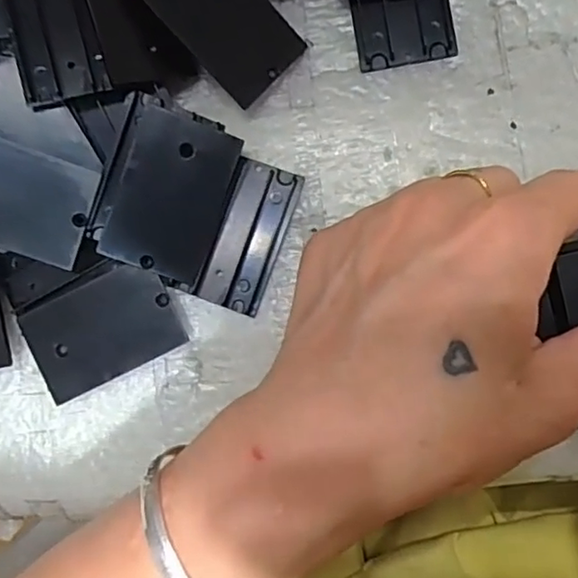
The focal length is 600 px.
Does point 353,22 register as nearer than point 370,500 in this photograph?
No

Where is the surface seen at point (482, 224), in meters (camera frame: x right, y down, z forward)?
(0.049, -0.016, 0.151)

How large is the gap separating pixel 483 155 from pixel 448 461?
0.125 metres

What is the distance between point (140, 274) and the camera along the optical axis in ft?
0.713

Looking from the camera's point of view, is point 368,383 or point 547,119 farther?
point 547,119

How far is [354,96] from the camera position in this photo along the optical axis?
0.225m

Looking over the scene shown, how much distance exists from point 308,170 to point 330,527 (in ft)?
0.430

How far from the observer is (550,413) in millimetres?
151

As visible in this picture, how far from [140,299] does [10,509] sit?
101mm

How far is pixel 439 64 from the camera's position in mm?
223

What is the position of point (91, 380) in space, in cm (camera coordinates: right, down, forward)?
(-7.2, 3.3, 21.9)

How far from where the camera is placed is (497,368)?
0.145m

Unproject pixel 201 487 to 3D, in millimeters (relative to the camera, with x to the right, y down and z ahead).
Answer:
(-22, 50, 150)

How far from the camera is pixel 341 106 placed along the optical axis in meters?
0.225

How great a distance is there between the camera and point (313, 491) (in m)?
0.141

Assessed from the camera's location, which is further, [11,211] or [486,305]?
[11,211]

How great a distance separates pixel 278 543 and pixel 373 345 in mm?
52

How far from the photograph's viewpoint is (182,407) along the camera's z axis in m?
0.223

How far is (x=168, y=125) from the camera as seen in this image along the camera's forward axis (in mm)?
210

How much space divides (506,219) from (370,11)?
0.115 metres

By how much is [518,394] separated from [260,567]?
0.075 meters
